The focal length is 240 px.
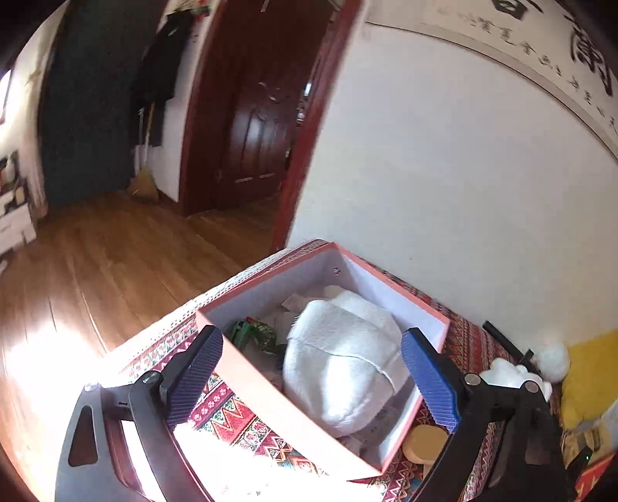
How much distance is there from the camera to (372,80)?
59.0 centimetres

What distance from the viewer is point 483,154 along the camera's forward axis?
0.498 meters

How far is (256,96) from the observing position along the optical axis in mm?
1391

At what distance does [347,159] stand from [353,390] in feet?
2.310

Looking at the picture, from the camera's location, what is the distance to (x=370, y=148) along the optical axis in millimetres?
695

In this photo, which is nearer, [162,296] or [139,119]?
[162,296]

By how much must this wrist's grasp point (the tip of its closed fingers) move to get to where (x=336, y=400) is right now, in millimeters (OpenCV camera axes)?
(37, 149, 142)

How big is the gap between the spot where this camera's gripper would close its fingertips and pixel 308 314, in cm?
24.5

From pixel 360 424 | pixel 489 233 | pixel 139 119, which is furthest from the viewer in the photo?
pixel 139 119

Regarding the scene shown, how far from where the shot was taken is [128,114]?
1256 millimetres

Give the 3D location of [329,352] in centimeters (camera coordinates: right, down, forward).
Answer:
(3.0, 13.5, 32.9)

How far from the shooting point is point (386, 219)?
2.467ft

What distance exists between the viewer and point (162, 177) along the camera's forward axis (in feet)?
4.945

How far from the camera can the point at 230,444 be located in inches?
9.97

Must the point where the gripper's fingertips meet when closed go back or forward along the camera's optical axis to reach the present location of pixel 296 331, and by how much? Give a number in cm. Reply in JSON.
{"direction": "forward", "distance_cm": 21.4}

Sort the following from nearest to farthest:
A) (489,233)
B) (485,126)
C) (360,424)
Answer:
1. (360,424)
2. (485,126)
3. (489,233)

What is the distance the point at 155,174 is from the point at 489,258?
214.7 centimetres

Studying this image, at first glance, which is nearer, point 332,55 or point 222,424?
point 222,424

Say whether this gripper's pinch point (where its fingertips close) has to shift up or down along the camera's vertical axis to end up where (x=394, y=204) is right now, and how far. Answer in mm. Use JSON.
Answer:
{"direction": "up", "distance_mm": 215}

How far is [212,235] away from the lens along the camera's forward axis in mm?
1410

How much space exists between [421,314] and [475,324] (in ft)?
1.447

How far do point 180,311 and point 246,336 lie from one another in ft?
0.578

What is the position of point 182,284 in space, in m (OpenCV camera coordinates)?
(-0.602, 0.116, 1.021)

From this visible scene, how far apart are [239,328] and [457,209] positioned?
665 millimetres

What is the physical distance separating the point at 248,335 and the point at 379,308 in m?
0.246

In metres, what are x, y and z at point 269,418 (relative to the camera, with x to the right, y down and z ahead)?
(-0.056, 0.224, 0.280)
